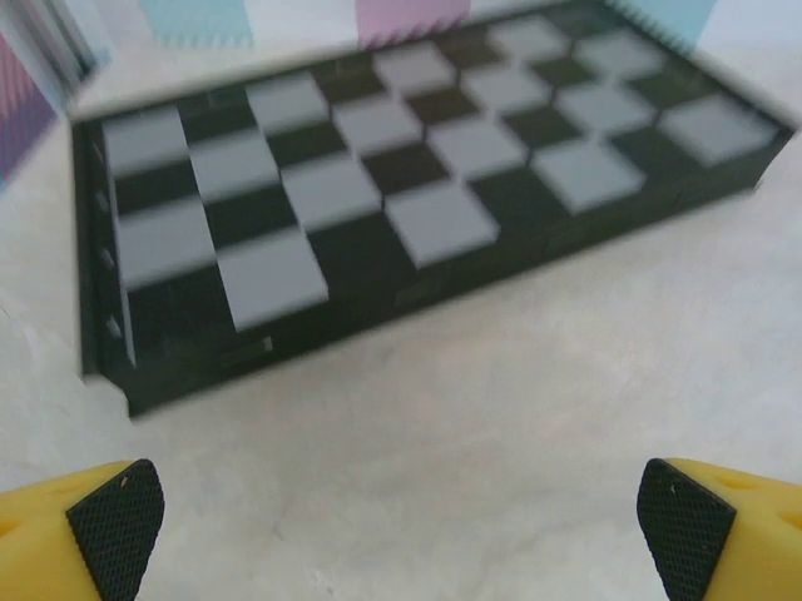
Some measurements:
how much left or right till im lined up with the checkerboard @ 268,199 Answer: Something like 60 millimeters to the left.
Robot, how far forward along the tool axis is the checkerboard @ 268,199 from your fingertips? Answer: 166 millimeters forward.
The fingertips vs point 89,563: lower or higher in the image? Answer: In the image, the fingertips appear higher than point 89,563.
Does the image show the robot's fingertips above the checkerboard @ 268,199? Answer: No.
